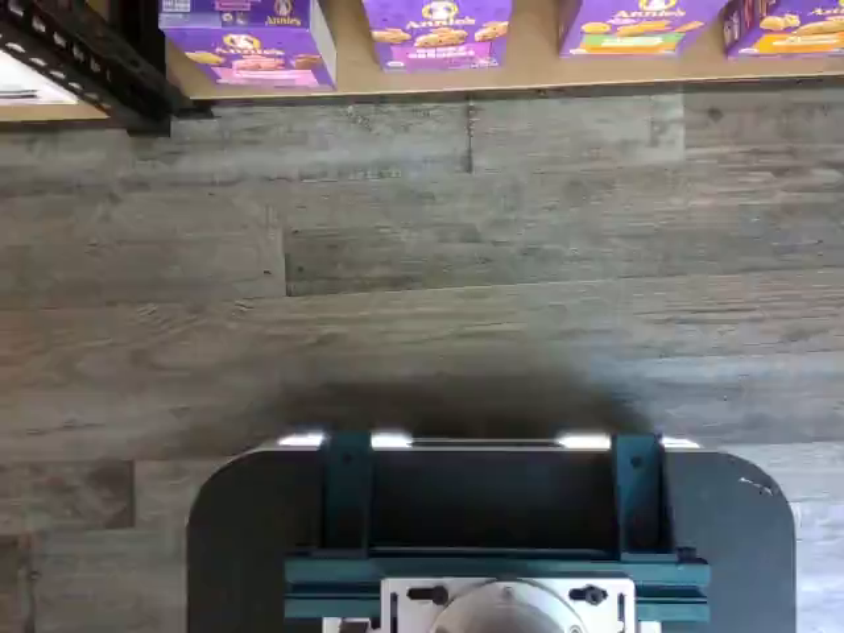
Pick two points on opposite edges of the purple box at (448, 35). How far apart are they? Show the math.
Physical size: about 13.7 cm
Opposite edges: (372, 35), (505, 35)
Size in pixels = 505 - 372 = 133 px
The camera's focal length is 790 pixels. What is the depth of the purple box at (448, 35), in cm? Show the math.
Depth = focal length * physical size / size in pixels = 790 * 13.7 / 133 = 81.4 cm
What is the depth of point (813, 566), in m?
0.968
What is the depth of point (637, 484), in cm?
62.5
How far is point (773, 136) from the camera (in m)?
0.986
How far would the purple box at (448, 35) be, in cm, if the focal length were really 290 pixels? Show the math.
Depth = focal length * physical size / size in pixels = 290 * 13.7 / 133 = 29.9 cm
